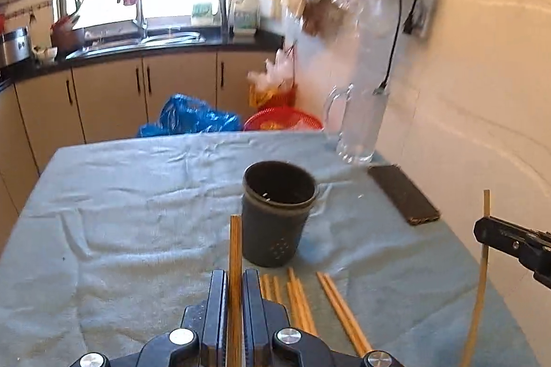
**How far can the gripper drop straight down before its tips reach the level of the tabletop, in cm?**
16.0

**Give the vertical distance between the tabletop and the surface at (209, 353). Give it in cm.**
18.7

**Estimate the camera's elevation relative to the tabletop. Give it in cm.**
26.9

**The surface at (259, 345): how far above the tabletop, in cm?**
19.0

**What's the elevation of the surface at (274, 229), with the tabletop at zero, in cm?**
6.2

